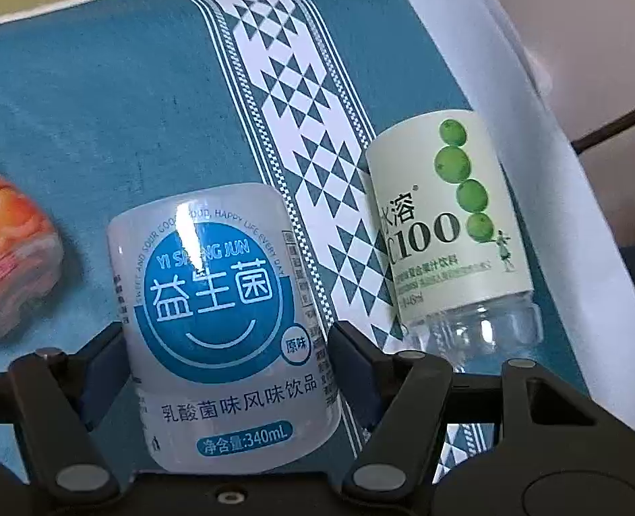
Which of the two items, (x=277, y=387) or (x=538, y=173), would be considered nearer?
(x=277, y=387)

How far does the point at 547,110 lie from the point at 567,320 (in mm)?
96

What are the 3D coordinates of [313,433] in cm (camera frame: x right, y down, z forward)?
(0.0, 4.4, 12.3)

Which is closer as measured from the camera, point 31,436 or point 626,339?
point 31,436

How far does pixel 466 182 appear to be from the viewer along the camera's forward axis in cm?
19.7

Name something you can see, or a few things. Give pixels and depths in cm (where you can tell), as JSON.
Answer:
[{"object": "green-labelled clear cup", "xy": [451, 223]}, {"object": "teal cloth", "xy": [106, 102], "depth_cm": 21.3}, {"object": "blue label", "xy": [220, 311], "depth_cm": 11.8}]

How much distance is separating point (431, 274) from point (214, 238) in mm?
104

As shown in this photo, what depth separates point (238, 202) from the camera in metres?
0.126

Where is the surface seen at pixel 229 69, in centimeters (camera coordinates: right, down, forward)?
(-4.3, -9.5, 24.0)

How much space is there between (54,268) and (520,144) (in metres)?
0.210

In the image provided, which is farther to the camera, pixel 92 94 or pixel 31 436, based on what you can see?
pixel 92 94

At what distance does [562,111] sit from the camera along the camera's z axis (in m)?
0.641

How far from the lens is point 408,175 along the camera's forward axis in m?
0.205

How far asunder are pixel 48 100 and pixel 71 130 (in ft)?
0.067

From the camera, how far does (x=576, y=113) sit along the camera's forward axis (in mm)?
624

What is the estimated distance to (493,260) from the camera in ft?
0.624

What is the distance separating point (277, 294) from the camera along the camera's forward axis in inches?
4.88

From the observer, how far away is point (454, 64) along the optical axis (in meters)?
0.259
